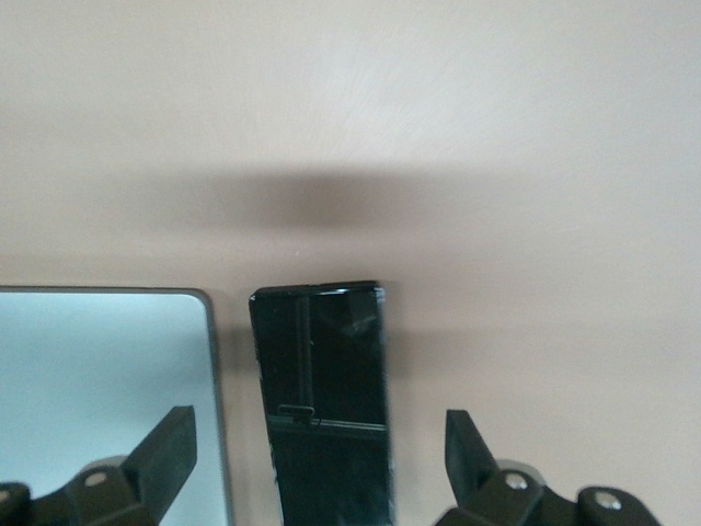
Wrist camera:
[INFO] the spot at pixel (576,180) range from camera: 20.6 cm.
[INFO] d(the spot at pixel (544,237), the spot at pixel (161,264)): 19.9 cm.
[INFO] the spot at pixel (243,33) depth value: 19.4 cm.
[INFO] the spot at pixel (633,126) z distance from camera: 19.9 cm.
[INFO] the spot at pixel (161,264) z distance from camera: 22.3 cm.
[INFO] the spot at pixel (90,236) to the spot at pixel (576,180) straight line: 24.9 cm.
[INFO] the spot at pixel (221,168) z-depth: 20.9 cm.
